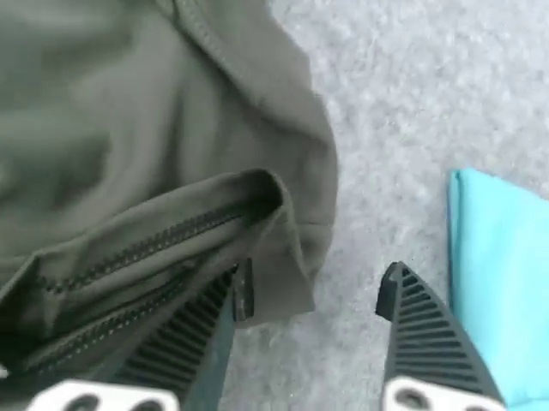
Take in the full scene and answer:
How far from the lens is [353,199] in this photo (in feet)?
0.629

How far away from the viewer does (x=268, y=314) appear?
15.3cm

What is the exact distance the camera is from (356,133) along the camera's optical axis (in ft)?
0.649

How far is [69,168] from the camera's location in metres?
0.126

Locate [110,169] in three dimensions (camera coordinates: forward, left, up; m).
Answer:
(0.133, 0.059, 0.012)

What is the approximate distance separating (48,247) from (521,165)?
29.7 centimetres

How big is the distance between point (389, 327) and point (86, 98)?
0.544 feet

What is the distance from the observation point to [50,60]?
127mm

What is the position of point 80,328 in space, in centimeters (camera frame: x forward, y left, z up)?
(11.8, 6.2, -3.7)

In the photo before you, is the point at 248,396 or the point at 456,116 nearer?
the point at 248,396

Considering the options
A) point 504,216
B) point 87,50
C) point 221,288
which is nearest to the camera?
point 221,288

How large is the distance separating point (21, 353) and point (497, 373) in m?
0.207

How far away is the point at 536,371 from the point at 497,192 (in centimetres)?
10.3

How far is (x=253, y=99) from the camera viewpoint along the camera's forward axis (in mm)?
163

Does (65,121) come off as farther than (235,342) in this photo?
No

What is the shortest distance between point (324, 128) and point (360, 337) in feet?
0.327

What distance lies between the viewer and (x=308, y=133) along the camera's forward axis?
0.574 ft

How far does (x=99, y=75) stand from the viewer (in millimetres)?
135

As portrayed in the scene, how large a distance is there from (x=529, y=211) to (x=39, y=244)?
26.0 cm

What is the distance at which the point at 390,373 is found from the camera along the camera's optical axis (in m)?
0.082

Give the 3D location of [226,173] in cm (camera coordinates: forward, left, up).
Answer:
(15.6, 2.3, 1.3)

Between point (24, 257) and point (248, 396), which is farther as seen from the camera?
point (248, 396)

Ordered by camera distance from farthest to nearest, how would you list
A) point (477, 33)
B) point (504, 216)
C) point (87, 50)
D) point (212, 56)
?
point (477, 33)
point (504, 216)
point (212, 56)
point (87, 50)
